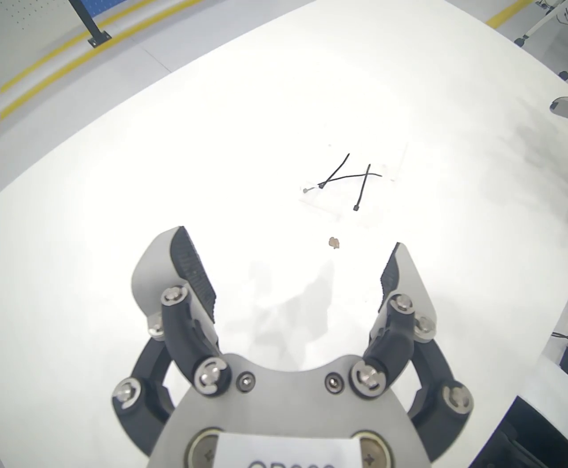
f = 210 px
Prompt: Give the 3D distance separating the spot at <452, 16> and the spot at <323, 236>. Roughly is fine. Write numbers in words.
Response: Fifty-five centimetres

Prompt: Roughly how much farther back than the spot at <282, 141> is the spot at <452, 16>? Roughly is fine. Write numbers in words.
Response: Ten centimetres

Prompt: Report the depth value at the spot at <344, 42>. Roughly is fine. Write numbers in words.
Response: Thirty-three centimetres

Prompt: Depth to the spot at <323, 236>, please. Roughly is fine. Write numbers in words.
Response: Twenty-three centimetres

